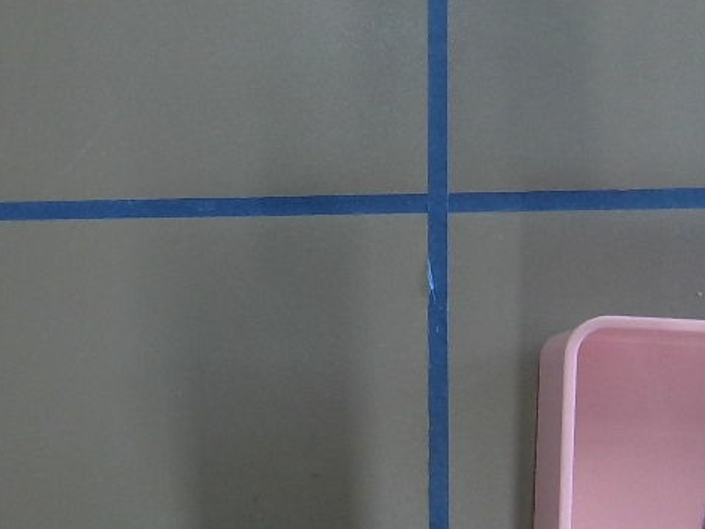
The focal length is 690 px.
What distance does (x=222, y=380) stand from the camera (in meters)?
0.359

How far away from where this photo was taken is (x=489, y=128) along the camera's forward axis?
0.353 m

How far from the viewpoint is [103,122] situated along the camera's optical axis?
373mm

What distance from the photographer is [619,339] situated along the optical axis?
1.107ft

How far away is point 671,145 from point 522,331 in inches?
4.65

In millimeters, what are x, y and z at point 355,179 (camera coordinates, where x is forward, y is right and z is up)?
(358, 2, 44)

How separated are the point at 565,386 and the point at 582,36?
7.70 inches

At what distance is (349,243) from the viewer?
1.170 ft

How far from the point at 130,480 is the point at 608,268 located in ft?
0.885

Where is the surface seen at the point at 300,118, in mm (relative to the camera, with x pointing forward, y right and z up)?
(363, -27, 76)

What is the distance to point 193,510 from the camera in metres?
0.356

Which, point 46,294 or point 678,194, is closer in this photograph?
point 678,194

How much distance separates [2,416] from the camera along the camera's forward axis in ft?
1.208

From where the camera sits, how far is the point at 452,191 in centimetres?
35.3

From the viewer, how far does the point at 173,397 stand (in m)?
0.360

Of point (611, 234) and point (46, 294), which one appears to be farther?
point (46, 294)

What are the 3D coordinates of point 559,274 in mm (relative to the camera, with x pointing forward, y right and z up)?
(346, 104, -5)

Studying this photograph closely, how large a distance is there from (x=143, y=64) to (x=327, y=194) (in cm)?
12.2

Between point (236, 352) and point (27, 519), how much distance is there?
145 millimetres

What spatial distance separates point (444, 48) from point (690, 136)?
130mm
